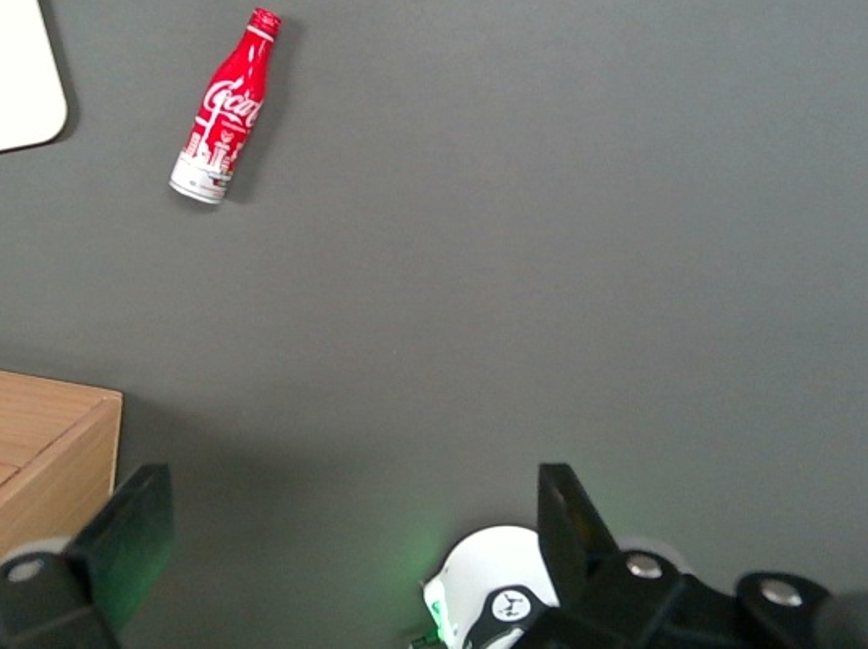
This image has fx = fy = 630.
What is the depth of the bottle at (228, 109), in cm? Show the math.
Physical size ≈ 18.8 cm
Opposite edges: (192, 198), (269, 11)
Apparent size = √((269 - 192)² + (198 - 11)²) = 202 px
Distance from the camera = focal length · physical size / apparent size = 630 · 18.8 / 202 = 58.6 cm
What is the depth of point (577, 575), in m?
0.11
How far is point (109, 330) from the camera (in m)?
0.67
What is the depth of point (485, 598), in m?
0.65
